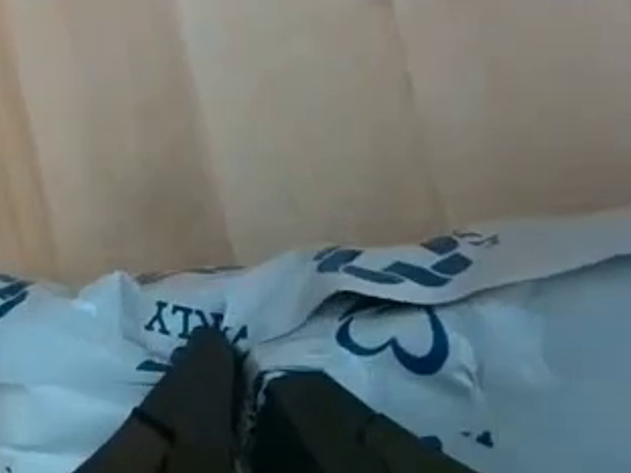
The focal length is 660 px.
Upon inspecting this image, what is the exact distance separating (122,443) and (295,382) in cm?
2.7

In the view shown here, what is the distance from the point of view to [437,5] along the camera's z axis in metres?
0.127

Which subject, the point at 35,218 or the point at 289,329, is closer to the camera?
the point at 289,329

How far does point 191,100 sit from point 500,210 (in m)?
0.062

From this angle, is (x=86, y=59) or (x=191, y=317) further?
(x=86, y=59)

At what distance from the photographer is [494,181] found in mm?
127

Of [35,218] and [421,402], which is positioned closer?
[421,402]

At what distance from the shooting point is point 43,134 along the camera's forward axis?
0.440ft

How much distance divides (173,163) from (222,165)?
1.0cm

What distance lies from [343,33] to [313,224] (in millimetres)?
36

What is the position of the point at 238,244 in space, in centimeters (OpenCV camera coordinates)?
(-1.6, 0.2, 13.1)

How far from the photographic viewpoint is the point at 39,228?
13.5cm

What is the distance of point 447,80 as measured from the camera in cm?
12.7

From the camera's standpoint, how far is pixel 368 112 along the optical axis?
128 millimetres

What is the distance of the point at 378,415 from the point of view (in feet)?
0.254

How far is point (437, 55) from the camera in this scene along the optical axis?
12.7cm

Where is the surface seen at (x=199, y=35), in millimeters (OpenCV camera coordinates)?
(-23, -40, 131)

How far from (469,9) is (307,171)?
0.133ft

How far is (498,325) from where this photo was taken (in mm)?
105

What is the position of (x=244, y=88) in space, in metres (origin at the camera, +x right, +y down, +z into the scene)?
(-0.014, -0.029, 0.130)

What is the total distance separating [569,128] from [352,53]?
1.59 inches
